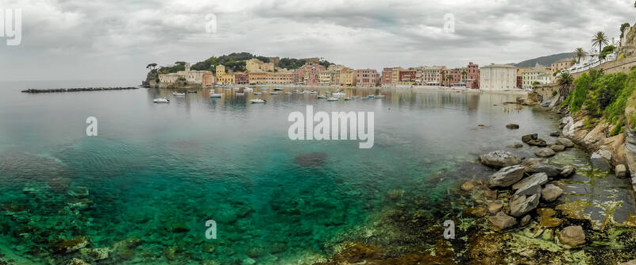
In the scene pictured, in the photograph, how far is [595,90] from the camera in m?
55.7

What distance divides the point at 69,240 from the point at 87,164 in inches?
778

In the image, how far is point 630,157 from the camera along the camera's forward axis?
28221 millimetres

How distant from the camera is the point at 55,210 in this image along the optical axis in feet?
83.4

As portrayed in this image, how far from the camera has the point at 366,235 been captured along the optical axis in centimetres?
2146

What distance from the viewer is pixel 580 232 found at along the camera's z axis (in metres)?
19.6

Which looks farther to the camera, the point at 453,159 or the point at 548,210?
the point at 453,159

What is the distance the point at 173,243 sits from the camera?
2070 centimetres

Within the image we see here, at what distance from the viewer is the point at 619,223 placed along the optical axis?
69.7ft

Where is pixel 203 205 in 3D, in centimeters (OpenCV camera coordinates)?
(-709, 462, 2683)

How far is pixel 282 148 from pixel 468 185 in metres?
22.0

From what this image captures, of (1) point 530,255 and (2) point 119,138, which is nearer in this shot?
(1) point 530,255

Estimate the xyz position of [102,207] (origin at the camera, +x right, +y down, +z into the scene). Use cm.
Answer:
(-1298, 457, 2614)

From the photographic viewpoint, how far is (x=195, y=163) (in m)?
39.5

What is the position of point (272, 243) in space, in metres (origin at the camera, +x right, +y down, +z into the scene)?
(-2.18, 5.47, 20.76)

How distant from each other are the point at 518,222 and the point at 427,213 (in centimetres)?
477

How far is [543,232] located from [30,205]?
95.5ft

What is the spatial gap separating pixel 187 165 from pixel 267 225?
1812 cm

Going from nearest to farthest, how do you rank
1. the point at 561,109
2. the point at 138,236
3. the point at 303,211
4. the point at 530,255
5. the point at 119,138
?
the point at 530,255 → the point at 138,236 → the point at 303,211 → the point at 119,138 → the point at 561,109

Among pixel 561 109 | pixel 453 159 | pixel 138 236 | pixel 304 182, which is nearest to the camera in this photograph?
pixel 138 236

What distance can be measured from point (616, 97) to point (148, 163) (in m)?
48.9

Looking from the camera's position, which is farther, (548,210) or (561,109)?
(561,109)

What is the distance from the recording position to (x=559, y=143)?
41889mm
